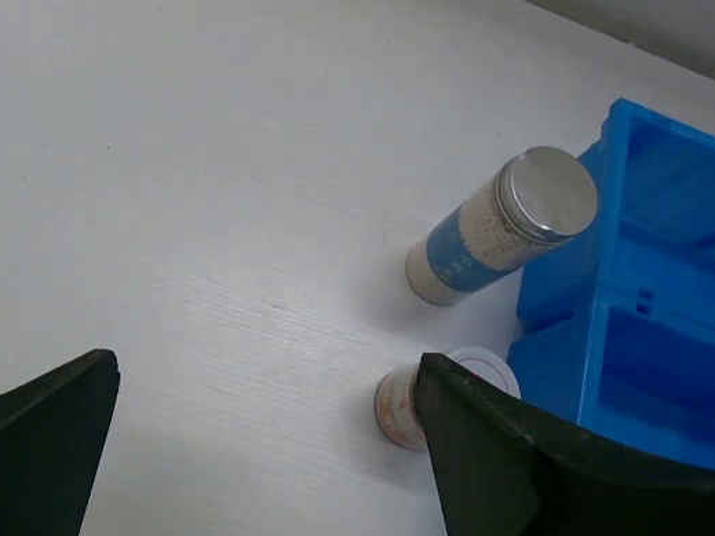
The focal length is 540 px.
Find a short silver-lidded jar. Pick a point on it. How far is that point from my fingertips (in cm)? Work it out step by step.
Where the fingertips would meet: at (264, 363), depth ~ 14.9 cm
Short silver-lidded jar: at (537, 201), depth ~ 30.3 cm
Ahead = object depth - fingertip depth = 30.3 - 14.9 = 15.4 cm
Right of the fingertips ~ 14.8 cm
Down from the fingertips ~ -7.4 cm
Distance = sqrt(ahead**2 + right**2 + down**2) = sqrt(15.4**2 + 14.8**2 + (-7.4)**2) = 22.6 cm
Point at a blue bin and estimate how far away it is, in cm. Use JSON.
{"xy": [657, 245], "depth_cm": 49.4}
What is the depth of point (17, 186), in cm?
40.6
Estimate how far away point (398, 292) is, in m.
0.438
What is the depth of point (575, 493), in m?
0.068
